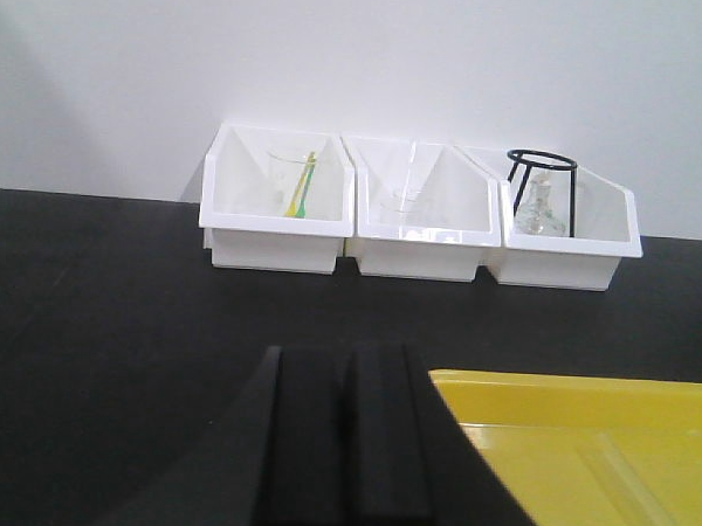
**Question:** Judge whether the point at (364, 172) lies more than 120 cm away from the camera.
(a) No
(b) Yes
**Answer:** a

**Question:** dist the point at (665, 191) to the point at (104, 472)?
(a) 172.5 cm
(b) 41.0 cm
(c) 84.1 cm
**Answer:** c

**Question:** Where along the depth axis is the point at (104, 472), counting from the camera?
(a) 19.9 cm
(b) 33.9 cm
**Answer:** b

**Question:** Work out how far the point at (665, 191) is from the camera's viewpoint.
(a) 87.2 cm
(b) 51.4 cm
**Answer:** a

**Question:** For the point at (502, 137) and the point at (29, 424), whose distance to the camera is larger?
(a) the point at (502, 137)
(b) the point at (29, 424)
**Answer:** a

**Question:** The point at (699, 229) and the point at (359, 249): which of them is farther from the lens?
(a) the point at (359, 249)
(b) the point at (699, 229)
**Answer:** b

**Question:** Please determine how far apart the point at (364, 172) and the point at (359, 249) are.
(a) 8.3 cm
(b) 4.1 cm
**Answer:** a

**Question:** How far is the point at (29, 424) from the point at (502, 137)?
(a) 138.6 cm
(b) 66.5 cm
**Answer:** b

